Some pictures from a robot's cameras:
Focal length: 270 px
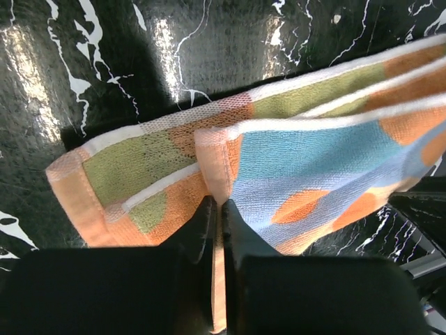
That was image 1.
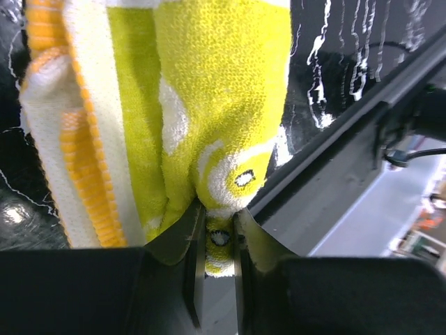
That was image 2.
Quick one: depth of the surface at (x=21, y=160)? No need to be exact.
10 cm
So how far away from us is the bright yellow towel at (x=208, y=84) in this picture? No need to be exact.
10 cm
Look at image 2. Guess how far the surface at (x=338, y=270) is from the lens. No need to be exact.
3 cm
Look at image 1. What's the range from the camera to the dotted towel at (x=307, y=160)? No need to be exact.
16 cm
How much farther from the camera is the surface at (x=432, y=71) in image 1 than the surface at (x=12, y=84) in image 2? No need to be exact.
8 cm
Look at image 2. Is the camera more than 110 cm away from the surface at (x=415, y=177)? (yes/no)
no
